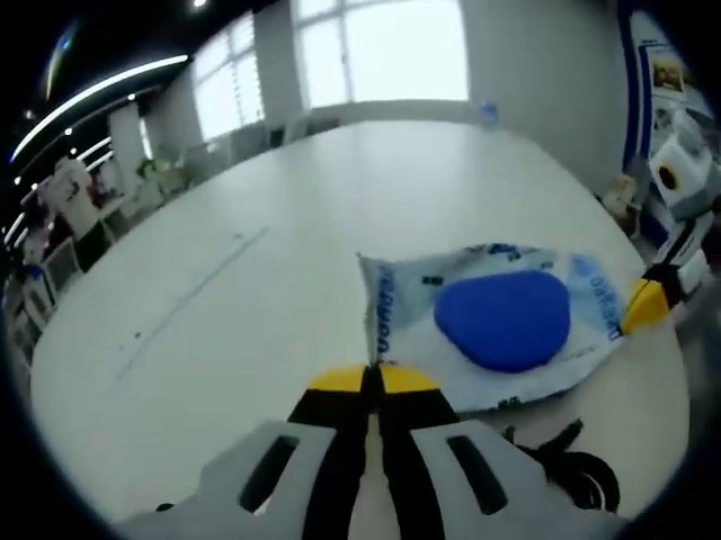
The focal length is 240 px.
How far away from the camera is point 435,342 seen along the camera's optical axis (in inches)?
5.25

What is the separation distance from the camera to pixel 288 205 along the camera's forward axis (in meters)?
0.367

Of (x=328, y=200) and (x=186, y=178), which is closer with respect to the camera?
(x=328, y=200)

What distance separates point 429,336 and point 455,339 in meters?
0.016

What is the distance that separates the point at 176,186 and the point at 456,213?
3.000 metres

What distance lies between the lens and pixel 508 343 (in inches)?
4.71

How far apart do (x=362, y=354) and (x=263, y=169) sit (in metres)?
0.679

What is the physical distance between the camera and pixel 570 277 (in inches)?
5.94

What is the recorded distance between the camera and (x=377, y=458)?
0.314 feet

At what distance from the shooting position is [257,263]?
246 mm

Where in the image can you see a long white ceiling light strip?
(100,87)

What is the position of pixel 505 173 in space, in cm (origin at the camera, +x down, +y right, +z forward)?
(-19.6, 29.4, 43.3)

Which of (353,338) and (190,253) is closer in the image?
(353,338)

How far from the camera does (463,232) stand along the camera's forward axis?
10.21 inches

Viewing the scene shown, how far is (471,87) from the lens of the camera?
145.7cm

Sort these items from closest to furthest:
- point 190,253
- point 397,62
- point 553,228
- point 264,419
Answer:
1. point 264,419
2. point 553,228
3. point 190,253
4. point 397,62

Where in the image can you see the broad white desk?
(338, 191)

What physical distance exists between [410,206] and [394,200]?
29 mm

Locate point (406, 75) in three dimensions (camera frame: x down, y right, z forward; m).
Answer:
(-1.687, 0.325, 1.638)
